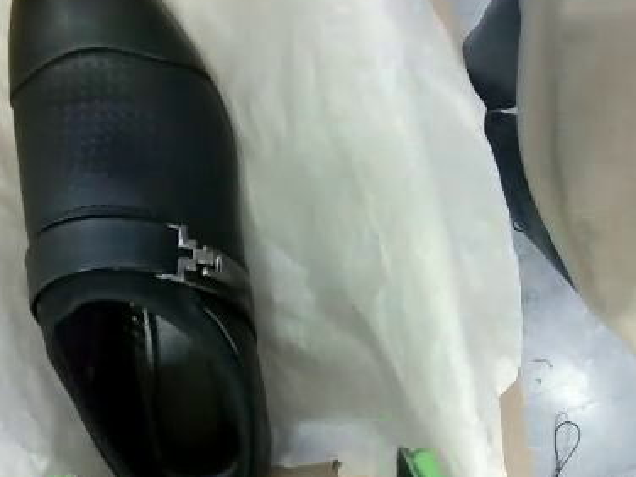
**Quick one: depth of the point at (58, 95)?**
Roughly 22.1 cm.

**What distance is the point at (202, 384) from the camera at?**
Roughly 24.1 cm.

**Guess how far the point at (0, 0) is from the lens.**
Roughly 27.0 cm.

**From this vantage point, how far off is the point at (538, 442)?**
Roughly 130.9 cm.

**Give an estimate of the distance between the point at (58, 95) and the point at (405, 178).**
Roughly 13.9 cm.

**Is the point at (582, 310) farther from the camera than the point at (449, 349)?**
Yes.

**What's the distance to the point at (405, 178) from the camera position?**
Roughly 17.4 cm.

